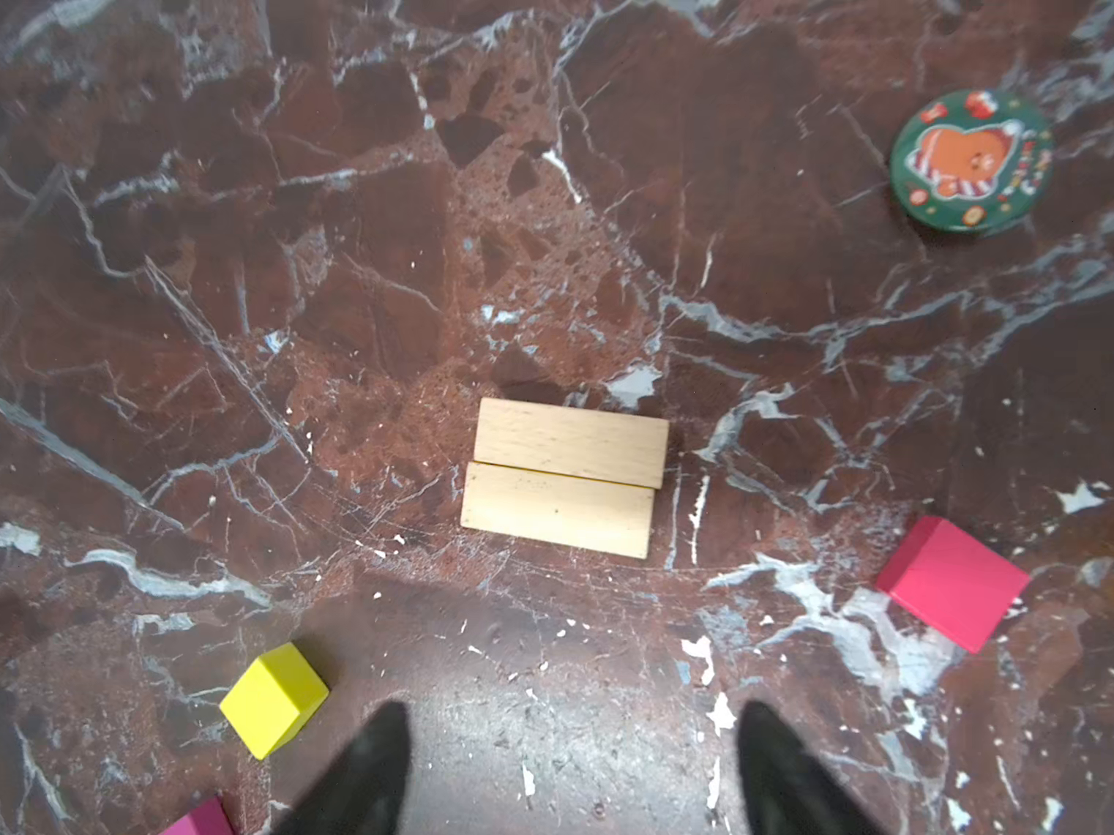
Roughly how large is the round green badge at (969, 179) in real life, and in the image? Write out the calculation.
Physical size ≈ 4.9 cm
Opposite edges: (967, 232), (973, 89)
Size in pixels = √((973 - 967)² + (232 - 89)²) = 143 px
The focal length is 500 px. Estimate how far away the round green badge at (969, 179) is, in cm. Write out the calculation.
Depth = focal length · physical size / size in pixels = 500 · 4.9 / 143 = 17.1 cm
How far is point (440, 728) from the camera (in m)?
0.214
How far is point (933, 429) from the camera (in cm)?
18.0
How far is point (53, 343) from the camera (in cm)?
26.9
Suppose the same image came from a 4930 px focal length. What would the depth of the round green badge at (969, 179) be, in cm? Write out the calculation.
Depth = focal length · physical size / size in pixels = 4930 · 4.9 / 143 = 168.9 cm
